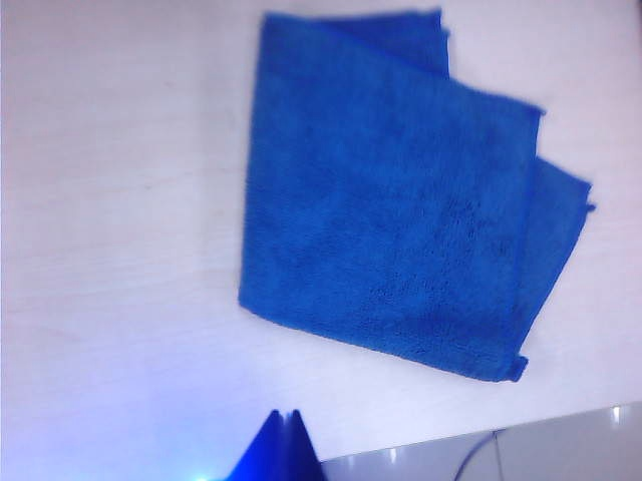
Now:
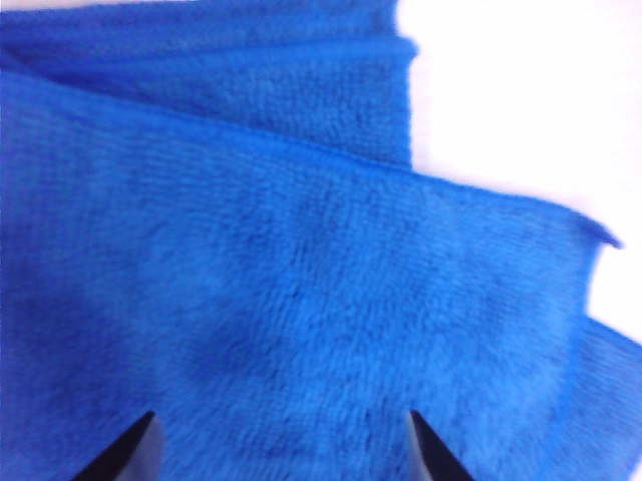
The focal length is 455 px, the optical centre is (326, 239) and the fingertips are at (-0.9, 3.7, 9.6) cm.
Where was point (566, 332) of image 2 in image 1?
[525, 156]
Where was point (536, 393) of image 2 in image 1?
[513, 183]
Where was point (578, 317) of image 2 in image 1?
[531, 151]
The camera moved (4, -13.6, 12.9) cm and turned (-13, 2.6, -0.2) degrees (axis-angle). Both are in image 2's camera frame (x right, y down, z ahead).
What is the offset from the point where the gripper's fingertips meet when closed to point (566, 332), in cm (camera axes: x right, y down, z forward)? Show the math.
Match in image 1: (525, 156)
Lens distortion: small
Without the rotation = (525, 156) rotated by (13, -2.6, 0.2) degrees = (514, 46)
Parallax in y = 46 - 332 = -286 px
Pixels from centre = 46 - 239 = -193 px
Depth = (focal length * move down - pixels from centre * move ahead) / parallax = (455 * (-13.6) - (-193) * 12.9) / (-286) = (-6188 - (-2489.7)) / (-286) = -3698.3 / (-286) = 12.9 cm
Right of the camera = (x - centre x) * depth / focal length = (566 - 326) * 12.9 / 455 = 6.8 cm
Down from the camera = (y - centre y) * depth / focal length = (332 - 239) * 12.9 / 455 = 2.6 cm
Offset = (right, down, depth) - fingertips = (6.8, 2.6, 12.9) - (-0.9, 3.7, 9.6) = (7.7, -1.1, 3.3) cm
If I closed now, would that point be between the fingertips? no
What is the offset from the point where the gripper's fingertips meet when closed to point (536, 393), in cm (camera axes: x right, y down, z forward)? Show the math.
Match in image 1: (513, 183)
Lens distortion: small
Without the rotation = (513, 183) rotated by (13, -2.6, 0.2) degrees = (499, 76)
Parallax in y = 76 - 393 = -317 px
Pixels from centre = 76 - 239 = -163 px
Depth = (focal length * move down - pixels from centre * move ahead) / parallax = (455 * (-13.6) - (-163) * 12.9) / (-317) = (-6188 - (-2102.7)) / (-317) = -4085.3 / (-317) = 12.9 cm
Right of the camera = (x - centre x) * depth / focal length = (536 - 326) * 12.9 / 455 = 6.0 cm
Down from the camera = (y - centre y) * depth / focal length = (393 - 239) * 12.9 / 455 = 4.4 cm
Offset = (right, down, depth) - fingertips = (6.0, 4.4, 12.9) - (-0.9, 3.7, 9.6) = (6.9, 0.7, 3.3) cm
If I closed now, would that point be between the fingertips? no
